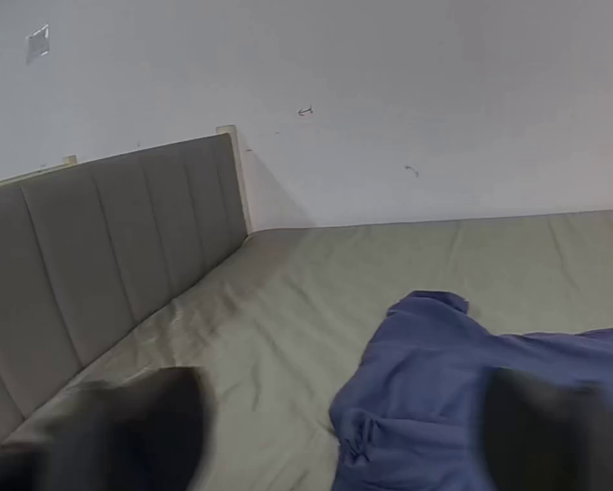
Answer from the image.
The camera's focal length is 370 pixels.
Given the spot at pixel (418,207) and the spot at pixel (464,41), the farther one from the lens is the spot at pixel (418,207).
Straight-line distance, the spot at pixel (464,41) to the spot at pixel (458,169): 407 millimetres.
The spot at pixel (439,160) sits 1075 millimetres from the camera.
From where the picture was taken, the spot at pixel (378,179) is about 1155 millimetres away.
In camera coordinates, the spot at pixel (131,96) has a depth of 1310 millimetres.
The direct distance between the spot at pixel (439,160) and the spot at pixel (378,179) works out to 206 millimetres.
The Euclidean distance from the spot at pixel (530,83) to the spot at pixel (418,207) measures 545 millimetres.
